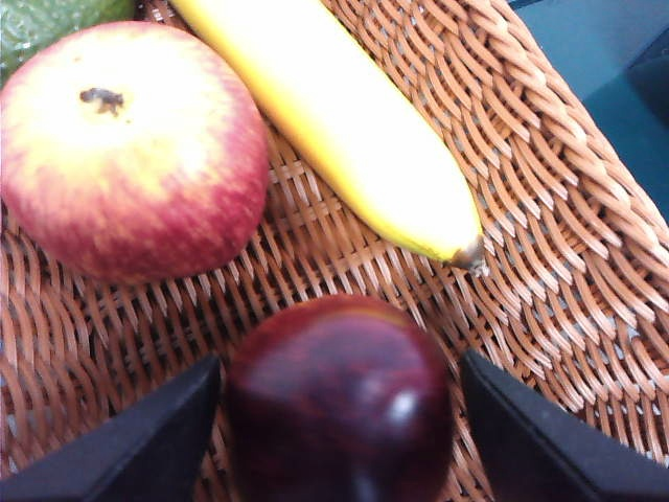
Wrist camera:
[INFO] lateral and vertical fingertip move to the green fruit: left by 8.7 centimetres, up by 8.6 centimetres
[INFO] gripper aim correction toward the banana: left by 0.0 centimetres, up by 5.3 centimetres
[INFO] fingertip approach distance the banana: 4.5 centimetres
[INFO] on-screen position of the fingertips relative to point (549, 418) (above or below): above
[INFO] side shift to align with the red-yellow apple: left by 5.0 centimetres
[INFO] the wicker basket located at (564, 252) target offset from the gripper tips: right by 6.5 centimetres, up by 2.1 centimetres, forward by 2.7 centimetres
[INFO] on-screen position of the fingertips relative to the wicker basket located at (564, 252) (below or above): below
